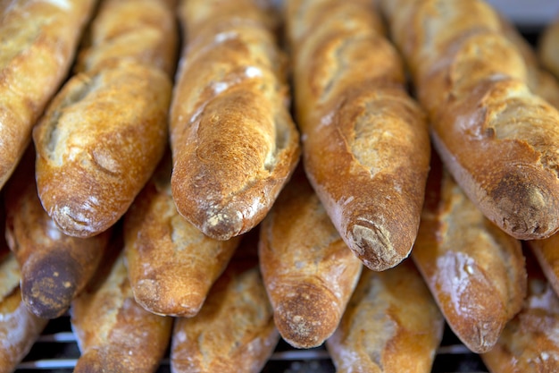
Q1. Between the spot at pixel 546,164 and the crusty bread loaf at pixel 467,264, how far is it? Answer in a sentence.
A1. The distance separating the crusty bread loaf at pixel 467,264 and the spot at pixel 546,164 is roughly 3.0 inches.

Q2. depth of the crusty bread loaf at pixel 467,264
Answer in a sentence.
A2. Along the camera's viewing axis, the crusty bread loaf at pixel 467,264 is 17.8 inches out.

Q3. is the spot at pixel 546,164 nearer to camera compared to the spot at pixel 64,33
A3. Yes.

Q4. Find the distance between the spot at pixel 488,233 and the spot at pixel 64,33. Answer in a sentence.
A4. From the spot at pixel 488,233 to the spot at pixel 64,33 it is 12.1 inches.

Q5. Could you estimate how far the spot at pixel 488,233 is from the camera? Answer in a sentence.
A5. The picture puts the spot at pixel 488,233 at a depth of 18.2 inches.

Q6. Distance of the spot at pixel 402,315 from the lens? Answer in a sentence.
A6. Seen from the camera, the spot at pixel 402,315 lies at a depth of 18.5 inches.

